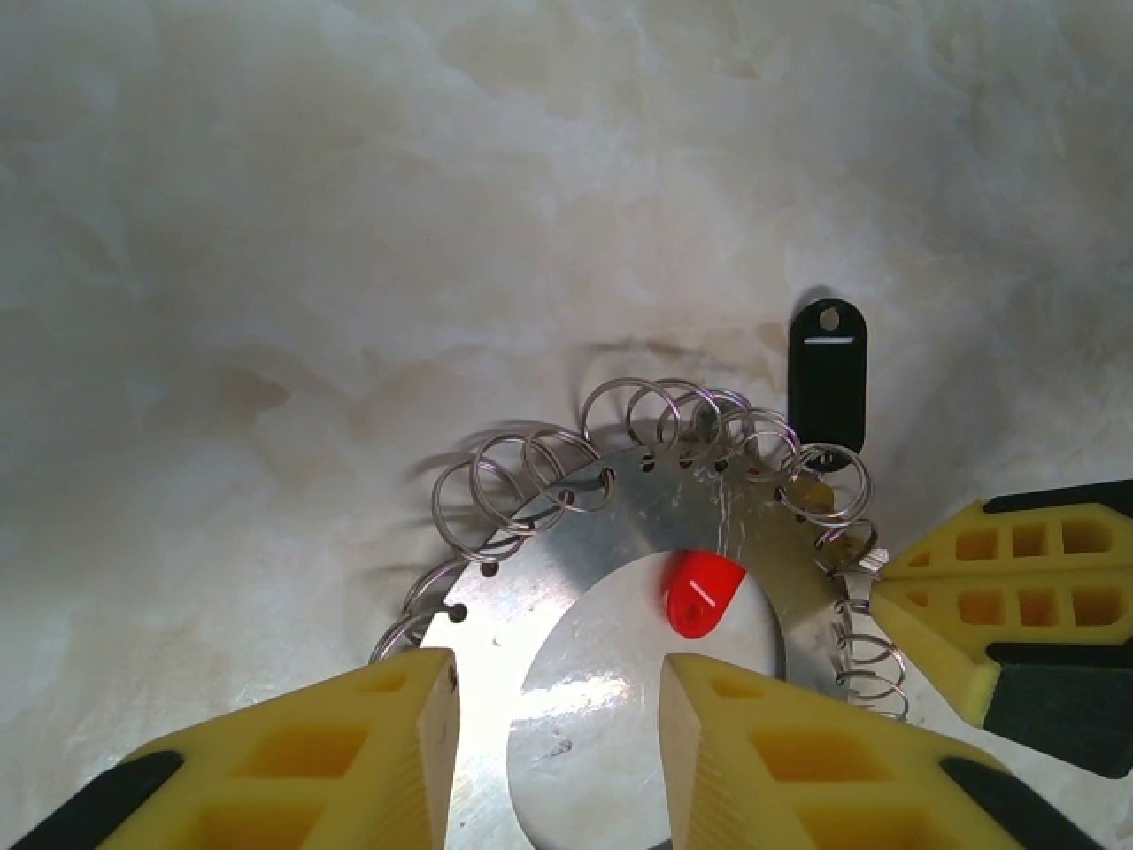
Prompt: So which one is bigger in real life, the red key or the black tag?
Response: black tag

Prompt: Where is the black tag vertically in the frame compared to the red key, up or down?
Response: up

